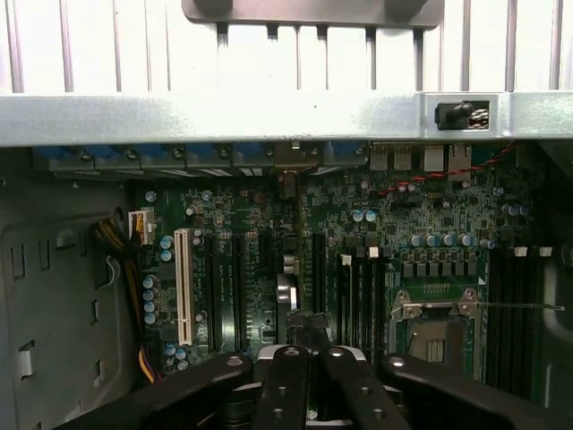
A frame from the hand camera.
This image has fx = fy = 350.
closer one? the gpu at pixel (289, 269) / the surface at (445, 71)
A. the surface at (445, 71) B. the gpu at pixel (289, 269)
B.
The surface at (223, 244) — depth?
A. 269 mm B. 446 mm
A.
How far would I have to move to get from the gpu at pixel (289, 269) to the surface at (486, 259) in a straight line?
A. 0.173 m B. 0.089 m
A.
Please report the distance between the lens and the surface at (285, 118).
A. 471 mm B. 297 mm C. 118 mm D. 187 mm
C.
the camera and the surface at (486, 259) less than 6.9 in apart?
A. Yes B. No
B.
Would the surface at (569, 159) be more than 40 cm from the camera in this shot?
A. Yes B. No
B.
